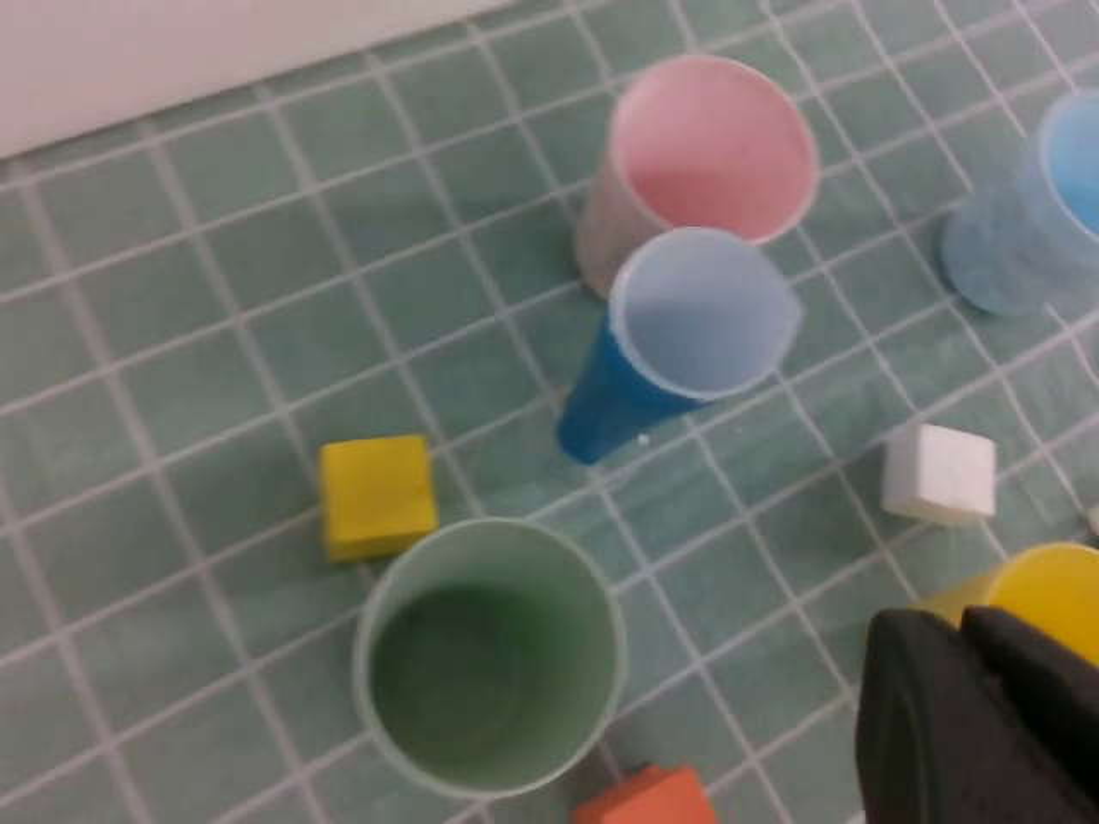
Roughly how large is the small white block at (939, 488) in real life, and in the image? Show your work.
Actual size ~ 4.0 cm
Endpoints: (936, 522), (945, 428)
Size in pixels = sqrt((945 - 936)**2 + (522 - 428)**2) = 94 px
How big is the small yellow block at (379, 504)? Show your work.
Actual size ~ 4.2 cm
Endpoints: (374, 440), (383, 555)
Size in pixels = sqrt((383 - 374)**2 + (555 - 440)**2) = 115 px
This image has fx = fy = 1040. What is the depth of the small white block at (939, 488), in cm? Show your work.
Depth = focal length * actual size / size in pixels = 1040 * 4.0 / 94 = 44.3 cm
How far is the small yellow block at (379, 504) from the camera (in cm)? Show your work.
Depth = focal length * actual size / size in pixels = 1040 * 4.2 / 115 = 38.0 cm
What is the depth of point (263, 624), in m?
0.377
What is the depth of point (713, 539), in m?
0.429
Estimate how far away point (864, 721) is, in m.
0.117
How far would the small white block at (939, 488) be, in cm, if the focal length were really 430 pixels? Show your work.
Depth = focal length * actual size / size in pixels = 430 * 4.0 / 94 = 18.3 cm
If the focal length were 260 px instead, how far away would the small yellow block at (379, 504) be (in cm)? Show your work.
Depth = focal length * actual size / size in pixels = 260 * 4.2 / 115 = 9.5 cm
